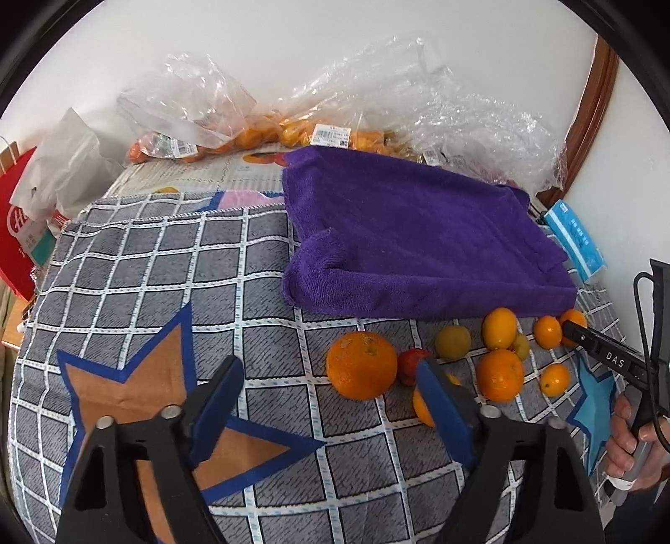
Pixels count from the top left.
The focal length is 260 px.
In this image, the depth of the spot at (453, 334) is roughly 164 mm.
Seen from the camera, the purple towel-lined tray located at (419, 234) lies at a depth of 247 mm.
From the camera's viewpoint, the farther of the small red fruit located at (408, 366) and the spot at (257, 435) is the small red fruit located at (408, 366).
Out of the spot at (336, 361) and the spot at (508, 224), the one further from the camera is the spot at (508, 224).
